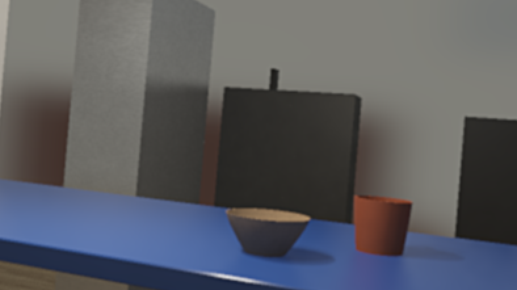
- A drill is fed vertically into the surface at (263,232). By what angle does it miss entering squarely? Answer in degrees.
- About 62°
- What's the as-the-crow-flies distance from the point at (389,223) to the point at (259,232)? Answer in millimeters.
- About 215 mm
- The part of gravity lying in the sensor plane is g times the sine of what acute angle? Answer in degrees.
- About 89°
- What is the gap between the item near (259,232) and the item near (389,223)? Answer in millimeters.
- About 100 mm
